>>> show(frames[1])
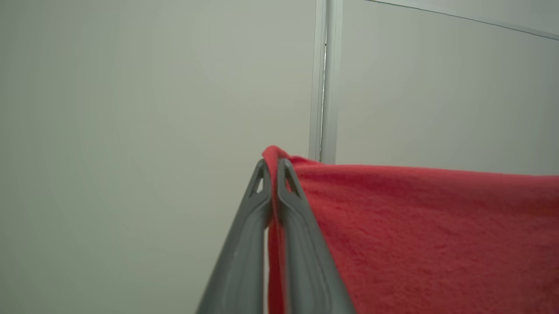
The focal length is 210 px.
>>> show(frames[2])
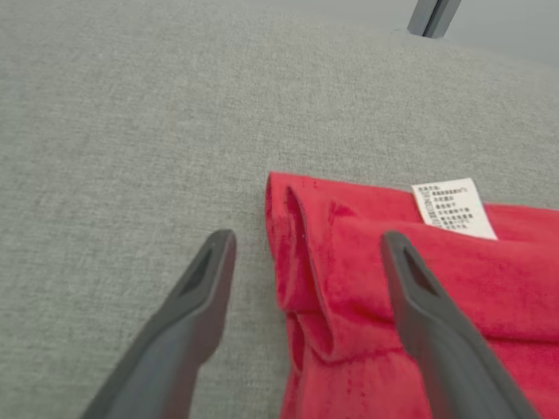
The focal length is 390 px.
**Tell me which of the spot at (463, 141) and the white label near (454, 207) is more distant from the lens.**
The spot at (463, 141)

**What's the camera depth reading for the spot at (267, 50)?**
Approximately 10 inches

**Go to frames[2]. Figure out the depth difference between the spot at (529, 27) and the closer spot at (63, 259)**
Approximately 17 inches

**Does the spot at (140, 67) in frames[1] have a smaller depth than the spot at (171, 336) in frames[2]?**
No

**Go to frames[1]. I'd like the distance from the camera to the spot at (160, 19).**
Approximately 19 inches

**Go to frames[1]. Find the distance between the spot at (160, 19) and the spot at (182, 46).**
Approximately 3 inches

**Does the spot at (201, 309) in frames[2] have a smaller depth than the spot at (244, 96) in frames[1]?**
Yes

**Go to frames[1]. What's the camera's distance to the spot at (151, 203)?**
Approximately 19 inches

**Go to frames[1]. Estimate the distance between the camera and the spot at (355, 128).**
Approximately 23 inches

